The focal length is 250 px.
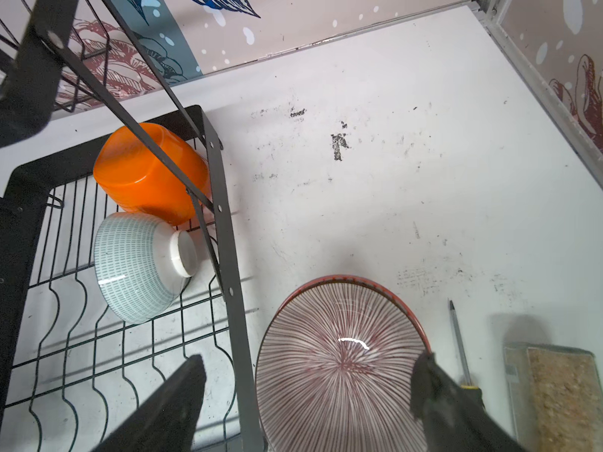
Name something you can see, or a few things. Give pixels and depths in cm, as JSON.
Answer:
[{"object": "red-striped ceramic bowl", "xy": [340, 352], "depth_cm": 18.3}]

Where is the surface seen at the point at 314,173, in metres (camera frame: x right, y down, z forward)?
(0.019, -0.071, 0.364)

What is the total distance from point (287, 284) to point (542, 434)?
248 mm

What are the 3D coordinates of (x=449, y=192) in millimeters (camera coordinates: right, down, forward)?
(190, -41, 318)

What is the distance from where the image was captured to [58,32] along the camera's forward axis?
142mm

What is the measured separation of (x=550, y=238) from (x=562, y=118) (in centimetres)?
23.1

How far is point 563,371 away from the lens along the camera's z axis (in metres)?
0.195

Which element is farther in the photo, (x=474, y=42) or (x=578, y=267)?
(x=474, y=42)

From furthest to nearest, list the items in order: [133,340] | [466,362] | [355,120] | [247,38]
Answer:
[247,38], [355,120], [133,340], [466,362]

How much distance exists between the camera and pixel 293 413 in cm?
17.6

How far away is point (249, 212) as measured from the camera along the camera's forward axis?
0.357 meters

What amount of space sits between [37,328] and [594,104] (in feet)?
2.634

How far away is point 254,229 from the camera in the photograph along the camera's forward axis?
346 millimetres

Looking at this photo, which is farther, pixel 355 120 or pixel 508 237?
pixel 355 120

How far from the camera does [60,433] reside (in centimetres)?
28.8

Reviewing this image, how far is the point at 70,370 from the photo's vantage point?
309 millimetres

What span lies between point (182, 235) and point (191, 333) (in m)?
0.108

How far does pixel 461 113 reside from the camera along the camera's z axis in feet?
1.178
